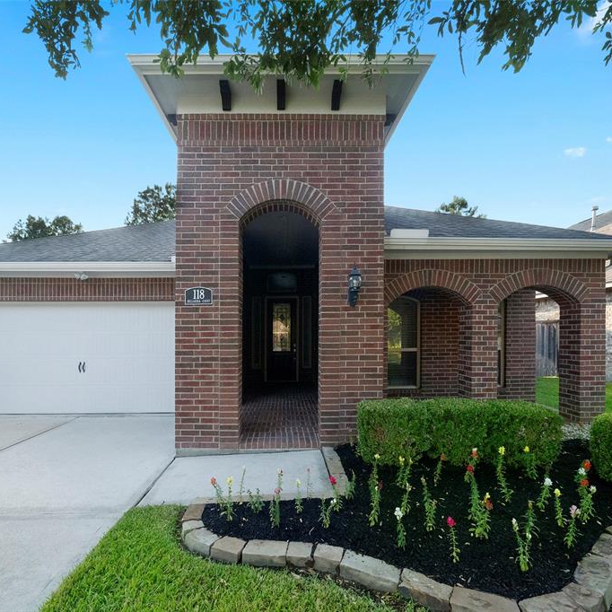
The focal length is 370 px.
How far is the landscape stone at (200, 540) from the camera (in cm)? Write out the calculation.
Edges: (185, 534), (210, 548)
Real span ≈ 21.1 cm
Apparent span = √((210 − 185)² + (548 − 534)²) = 29 px
Depth = focal length × real span / apparent span = 370 × 21.1 / 29 = 269.2 cm
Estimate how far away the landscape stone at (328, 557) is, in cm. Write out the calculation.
Edges: (313, 556), (341, 561)
Real span ≈ 18.6 cm
Apparent span = √((341 − 313)² + (561 − 556)²) = 28 px
Depth = focal length × real span / apparent span = 370 × 18.6 / 28 = 245.8 cm
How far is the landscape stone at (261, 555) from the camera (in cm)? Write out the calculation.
Edges: (242, 552), (285, 554)
Real span ≈ 29.7 cm
Apparent span = √((285 − 242)² + (554 − 552)²) = 43 px
Depth = focal length × real span / apparent span = 370 × 29.7 / 43 = 255.6 cm
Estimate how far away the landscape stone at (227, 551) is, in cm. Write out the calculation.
Edges: (211, 546), (241, 554)
Real span ≈ 21.6 cm
Apparent span = √((241 − 211)² + (554 − 546)²) = 31 px
Depth = focal length × real span / apparent span = 370 × 21.6 / 31 = 257.8 cm
